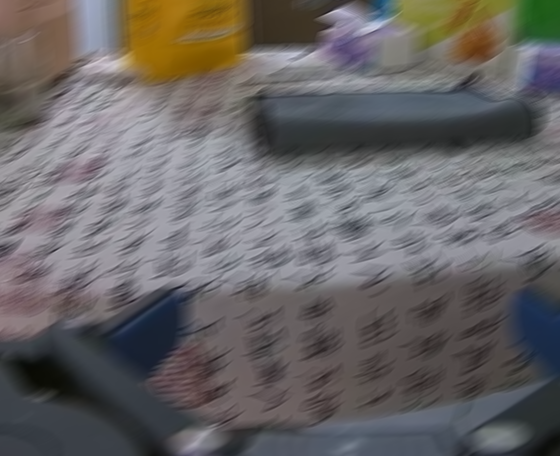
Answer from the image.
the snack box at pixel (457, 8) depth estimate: 75.2 cm
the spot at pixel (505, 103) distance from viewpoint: 48.0 cm
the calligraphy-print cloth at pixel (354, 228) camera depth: 34.0 cm
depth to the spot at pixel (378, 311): 28.9 cm
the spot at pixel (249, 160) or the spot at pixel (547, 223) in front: the spot at pixel (547, 223)
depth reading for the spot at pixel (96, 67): 78.5 cm
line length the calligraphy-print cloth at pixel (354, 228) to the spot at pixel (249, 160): 14.9 cm
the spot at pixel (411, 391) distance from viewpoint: 32.3 cm
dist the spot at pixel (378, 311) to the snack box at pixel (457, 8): 65.8 cm
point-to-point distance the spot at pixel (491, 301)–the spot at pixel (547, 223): 8.7 cm
